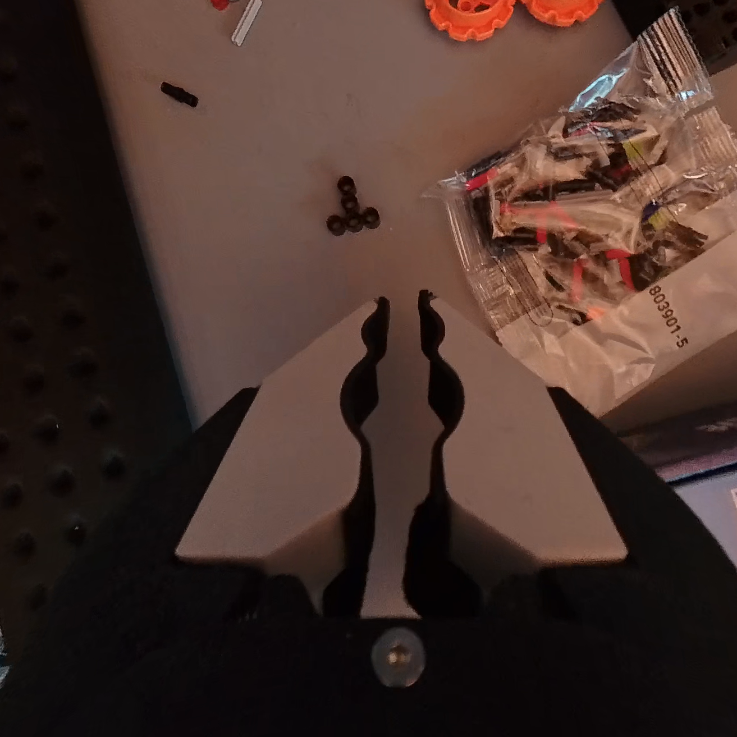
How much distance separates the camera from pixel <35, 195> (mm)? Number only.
199
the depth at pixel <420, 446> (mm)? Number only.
203
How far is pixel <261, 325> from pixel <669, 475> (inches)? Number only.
6.7
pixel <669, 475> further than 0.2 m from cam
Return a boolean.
False
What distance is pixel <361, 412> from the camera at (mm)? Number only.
104
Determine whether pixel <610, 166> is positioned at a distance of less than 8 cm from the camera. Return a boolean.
False
